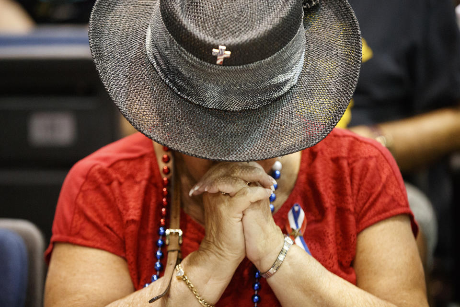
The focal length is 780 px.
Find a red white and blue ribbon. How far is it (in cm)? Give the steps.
Pixel: (297, 226)
Endpoints: (293, 204), (308, 254)
Apparent size = √((308 − 293)² + (254 − 204)²) = 52 px
Actual size ≈ 7.1 cm
Distance from the camera = focal length × actual size ÷ apparent size = 780 × 7.1 ÷ 52 = 106.5 cm
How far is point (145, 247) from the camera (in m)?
1.069
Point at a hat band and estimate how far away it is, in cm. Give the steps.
Pixel: (223, 77)
Endpoints: (150, 60), (295, 82)
Apparent size = √((295 − 150)² + (82 − 60)²) = 147 px
Actual size ≈ 16.9 cm
Distance from the camera = focal length × actual size ÷ apparent size = 780 × 16.9 ÷ 147 = 89.7 cm
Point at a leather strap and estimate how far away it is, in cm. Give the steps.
Pixel: (171, 234)
Endpoints: (167, 292), (171, 158)
Apparent size = √((171 − 167)² + (292 − 158)²) = 134 px
Actual size ≈ 17.9 cm
Distance from the camera = focal length × actual size ÷ apparent size = 780 × 17.9 ÷ 134 = 104.2 cm
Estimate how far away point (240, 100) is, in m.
0.901
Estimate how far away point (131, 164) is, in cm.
109.0
